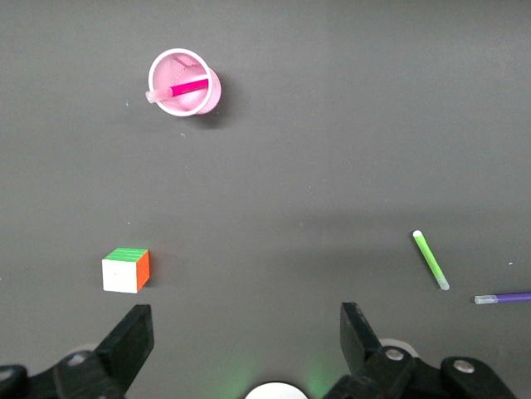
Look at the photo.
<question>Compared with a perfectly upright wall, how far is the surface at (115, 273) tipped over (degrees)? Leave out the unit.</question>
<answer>89</answer>
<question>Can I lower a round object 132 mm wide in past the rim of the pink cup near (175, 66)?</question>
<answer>No</answer>
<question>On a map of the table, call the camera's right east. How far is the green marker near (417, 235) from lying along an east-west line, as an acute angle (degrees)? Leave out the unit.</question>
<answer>59</answer>
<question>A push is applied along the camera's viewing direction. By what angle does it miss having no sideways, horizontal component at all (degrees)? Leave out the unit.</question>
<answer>13</answer>
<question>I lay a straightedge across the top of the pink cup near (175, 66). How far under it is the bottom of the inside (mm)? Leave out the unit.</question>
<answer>91</answer>
